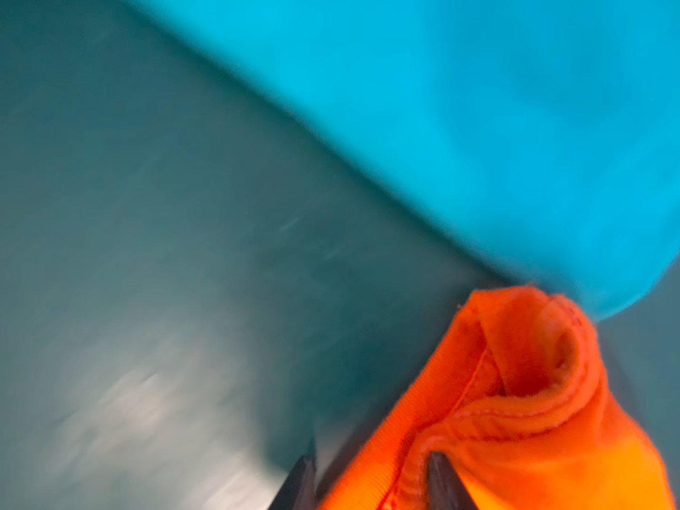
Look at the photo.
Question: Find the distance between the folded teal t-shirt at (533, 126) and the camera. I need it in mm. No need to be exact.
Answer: 89 millimetres.

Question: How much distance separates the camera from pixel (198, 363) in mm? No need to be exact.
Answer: 95 millimetres.

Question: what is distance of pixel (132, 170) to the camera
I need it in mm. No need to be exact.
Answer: 91 millimetres.

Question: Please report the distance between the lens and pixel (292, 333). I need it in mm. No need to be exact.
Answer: 95 millimetres.

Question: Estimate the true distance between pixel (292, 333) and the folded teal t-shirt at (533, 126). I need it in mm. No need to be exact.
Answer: 94 millimetres.

